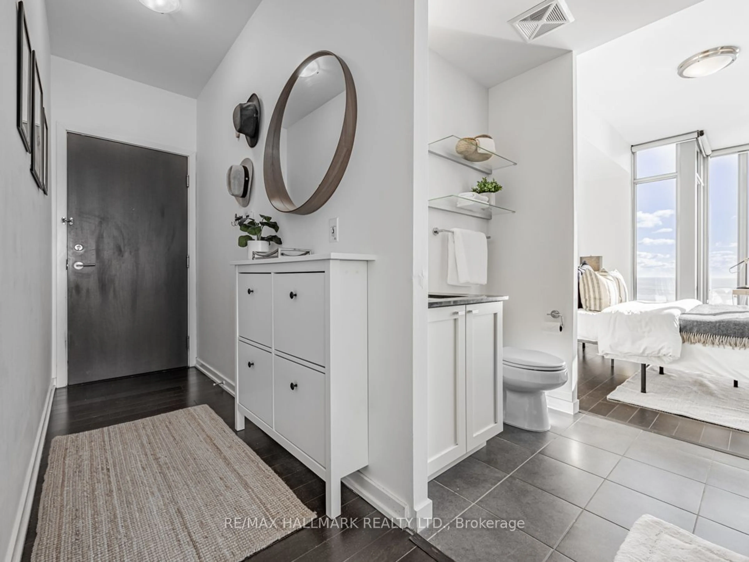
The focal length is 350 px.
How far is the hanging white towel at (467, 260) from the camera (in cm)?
235.4
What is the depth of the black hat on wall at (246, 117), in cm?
239.6
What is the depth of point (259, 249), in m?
2.125
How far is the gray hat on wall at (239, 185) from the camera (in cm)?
255.1
